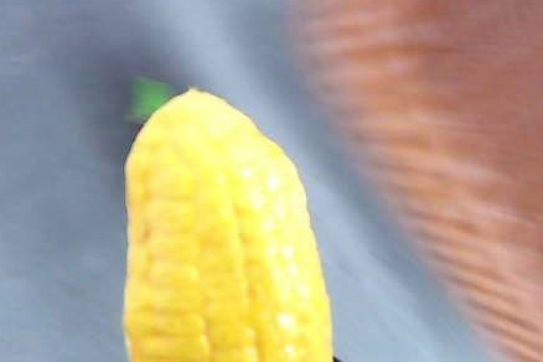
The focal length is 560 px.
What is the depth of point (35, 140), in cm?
41.4
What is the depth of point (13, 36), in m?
0.43
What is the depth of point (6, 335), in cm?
38.9
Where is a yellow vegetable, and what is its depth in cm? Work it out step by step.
Location: (227, 311)
Opposite edges: (127, 339), (330, 318)
Apparent size = √((330 − 127)² + (339 − 318)²) = 204 px
Physical size ≈ 4.6 cm
Depth = focal length × physical size ÷ apparent size = 560 × 4.6 ÷ 204 = 12.6 cm
